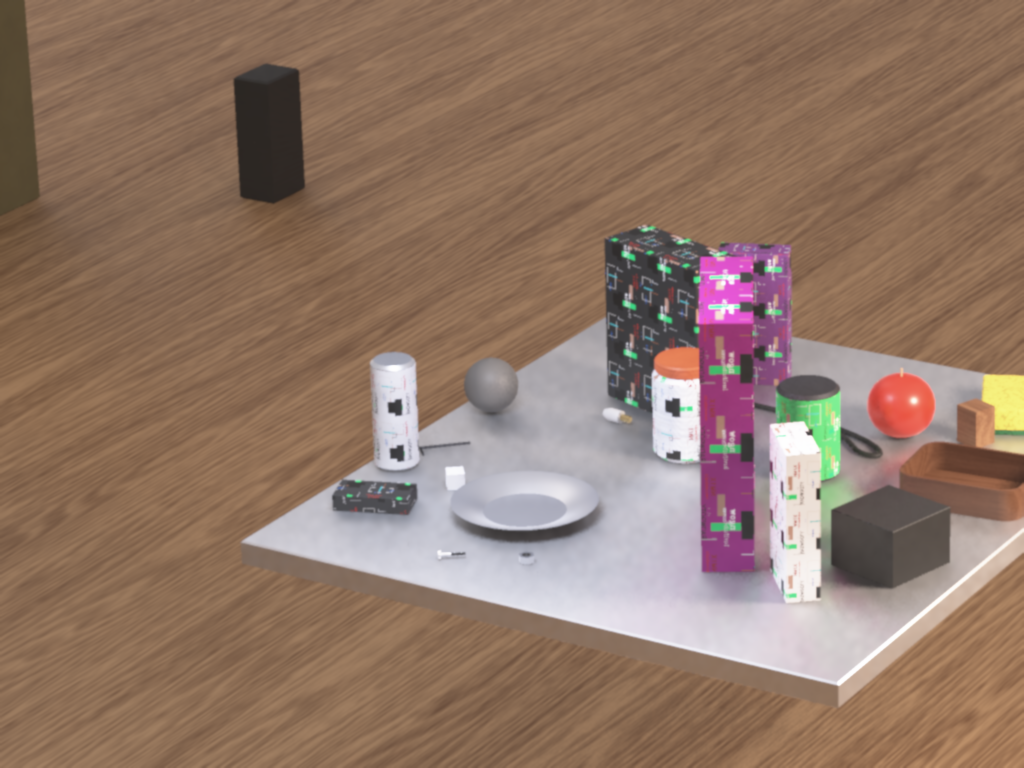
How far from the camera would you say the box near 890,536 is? About 14.1 feet.
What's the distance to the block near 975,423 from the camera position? About 15.3 feet.
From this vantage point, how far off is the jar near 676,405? About 15.2 feet.
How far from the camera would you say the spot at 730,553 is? About 14.3 feet.
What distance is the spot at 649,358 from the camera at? About 15.7 feet.
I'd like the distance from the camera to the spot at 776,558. About 14.2 feet.
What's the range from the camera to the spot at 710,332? About 14.0 feet.
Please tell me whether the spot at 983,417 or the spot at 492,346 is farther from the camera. The spot at 492,346.
